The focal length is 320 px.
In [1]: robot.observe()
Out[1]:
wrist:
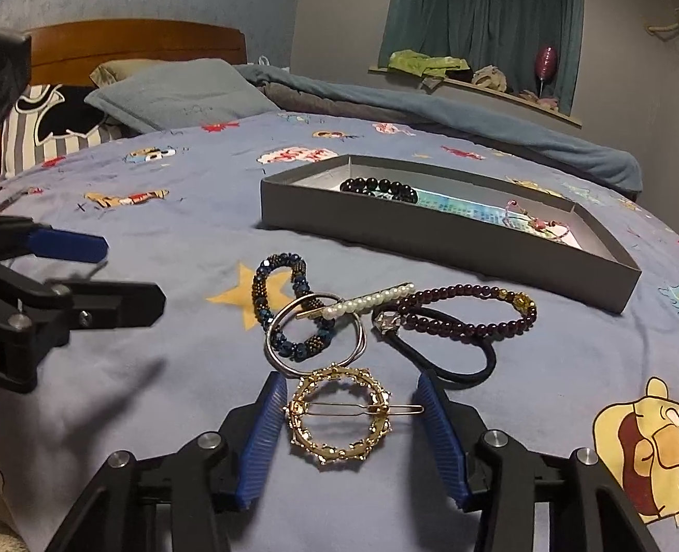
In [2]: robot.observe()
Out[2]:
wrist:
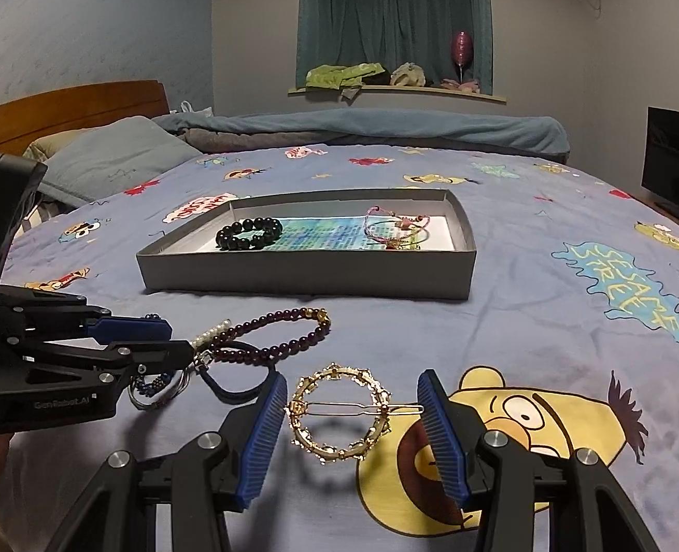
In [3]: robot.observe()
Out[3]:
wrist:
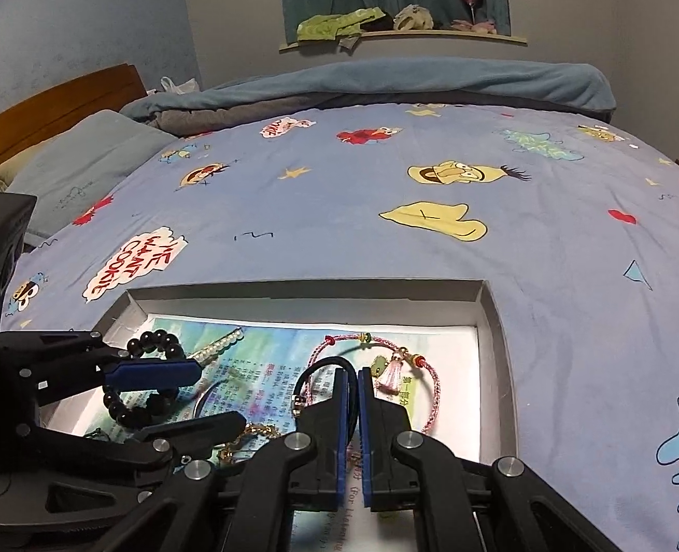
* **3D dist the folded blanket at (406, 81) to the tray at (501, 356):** 98 cm
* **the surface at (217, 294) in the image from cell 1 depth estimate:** 17 cm
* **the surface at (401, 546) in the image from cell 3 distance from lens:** 9 cm
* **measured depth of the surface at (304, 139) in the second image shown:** 119 cm
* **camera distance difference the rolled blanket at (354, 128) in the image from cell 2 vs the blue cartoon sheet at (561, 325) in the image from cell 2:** 100 cm
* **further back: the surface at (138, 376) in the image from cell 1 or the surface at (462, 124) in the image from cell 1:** the surface at (462, 124) in the image from cell 1
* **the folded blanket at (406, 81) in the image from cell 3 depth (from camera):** 85 cm
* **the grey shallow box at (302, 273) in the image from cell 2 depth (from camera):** 22 cm
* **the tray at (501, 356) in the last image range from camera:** 12 cm
